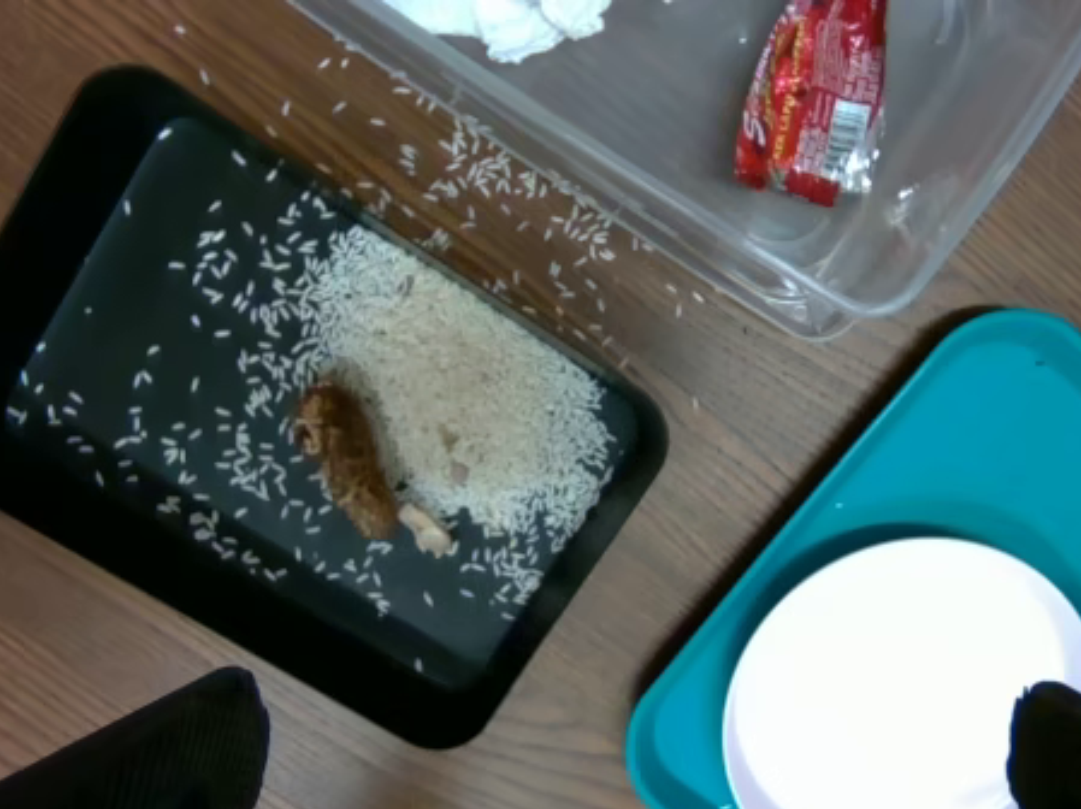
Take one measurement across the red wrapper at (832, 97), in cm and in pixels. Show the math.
Actual span ≈ 5.3 cm
Opposite edges: (755, 77), (876, 109)
Span in pixels = √((876 − 755)² + (109 − 77)²) = 125 px
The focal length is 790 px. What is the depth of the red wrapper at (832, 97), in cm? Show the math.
Distance from the camera = focal length × actual span ÷ span in pixels = 790 × 5.3 ÷ 125 = 33.5 cm
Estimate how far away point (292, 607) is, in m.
0.367
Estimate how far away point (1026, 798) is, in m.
0.092
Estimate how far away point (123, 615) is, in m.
0.363
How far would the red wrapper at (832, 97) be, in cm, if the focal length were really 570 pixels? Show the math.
Distance from the camera = focal length × actual span ÷ span in pixels = 570 × 5.3 ÷ 125 = 24.2 cm
